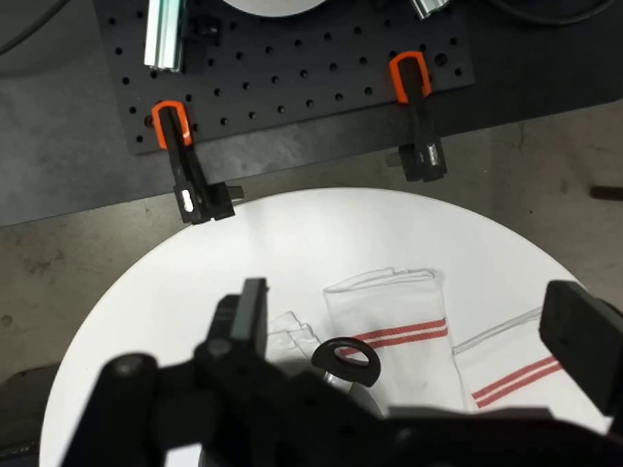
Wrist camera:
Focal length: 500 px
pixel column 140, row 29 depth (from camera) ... 19.5 in
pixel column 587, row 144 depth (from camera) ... 54.9 in
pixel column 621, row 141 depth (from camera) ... 54.8 in
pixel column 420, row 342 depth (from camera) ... 27.6 in
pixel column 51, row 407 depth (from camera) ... 29.7 in
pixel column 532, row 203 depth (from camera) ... 55.7 in
